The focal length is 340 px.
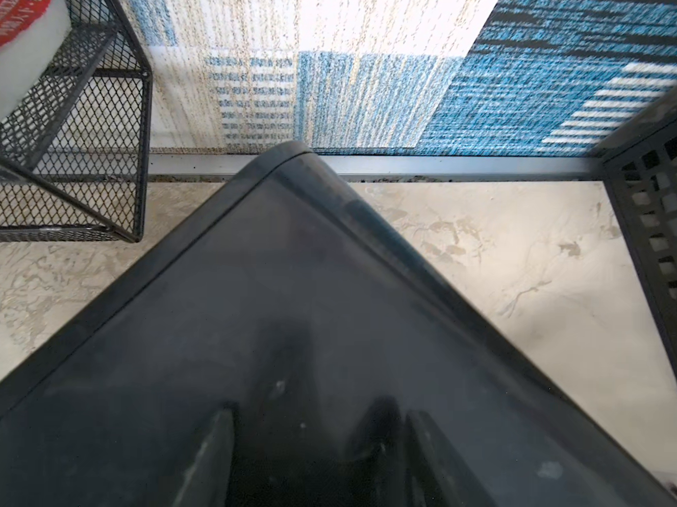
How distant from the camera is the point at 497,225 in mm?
323

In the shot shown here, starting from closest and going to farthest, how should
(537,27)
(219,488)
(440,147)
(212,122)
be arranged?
(219,488)
(537,27)
(212,122)
(440,147)

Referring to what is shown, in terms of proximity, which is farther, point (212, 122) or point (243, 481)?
point (212, 122)

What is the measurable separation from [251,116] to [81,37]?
129mm

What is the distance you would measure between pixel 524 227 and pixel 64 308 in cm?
39.6

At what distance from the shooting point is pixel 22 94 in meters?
0.16

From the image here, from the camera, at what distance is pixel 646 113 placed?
0.34 meters

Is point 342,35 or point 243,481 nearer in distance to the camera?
point 243,481

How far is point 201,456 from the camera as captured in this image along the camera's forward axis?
0.08 m

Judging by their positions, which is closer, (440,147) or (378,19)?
(378,19)

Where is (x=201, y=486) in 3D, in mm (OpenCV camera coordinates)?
(-28, 44, 71)

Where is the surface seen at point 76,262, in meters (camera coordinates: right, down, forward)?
(-0.209, 0.006, 0.266)

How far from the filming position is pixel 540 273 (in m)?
0.32

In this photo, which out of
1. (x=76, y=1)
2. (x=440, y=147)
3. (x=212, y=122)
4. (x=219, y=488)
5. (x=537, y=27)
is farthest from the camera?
(x=440, y=147)

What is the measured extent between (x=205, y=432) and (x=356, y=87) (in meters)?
0.27

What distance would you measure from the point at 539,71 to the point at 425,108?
0.311 feet

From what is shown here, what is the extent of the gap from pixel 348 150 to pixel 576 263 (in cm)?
23.7

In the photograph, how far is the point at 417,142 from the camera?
1.139 ft

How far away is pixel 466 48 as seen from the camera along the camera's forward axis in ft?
0.85

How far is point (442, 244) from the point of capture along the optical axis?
0.31 meters

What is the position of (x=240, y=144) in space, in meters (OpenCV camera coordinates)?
(-0.095, -0.098, 0.320)

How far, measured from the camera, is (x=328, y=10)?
0.730 feet

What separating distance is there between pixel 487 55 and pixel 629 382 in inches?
11.17
